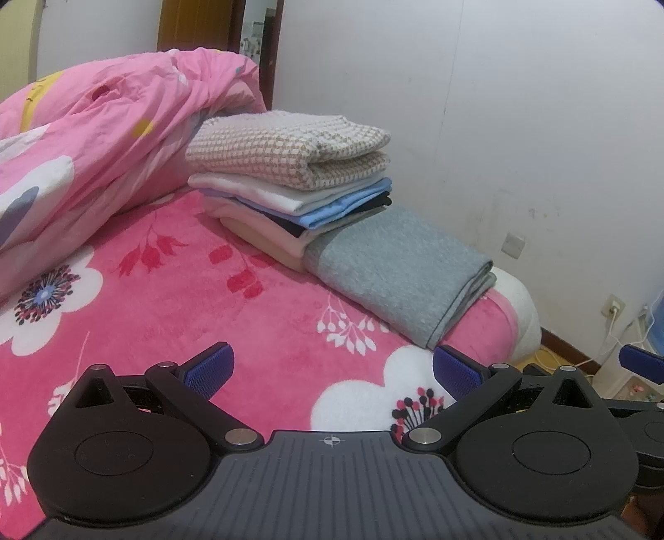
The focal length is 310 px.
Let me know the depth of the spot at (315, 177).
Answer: around 41.1 cm
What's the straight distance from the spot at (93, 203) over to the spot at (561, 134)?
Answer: around 142.5 cm
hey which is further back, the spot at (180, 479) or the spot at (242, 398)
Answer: the spot at (242, 398)
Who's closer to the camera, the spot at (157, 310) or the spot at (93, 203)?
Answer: the spot at (157, 310)
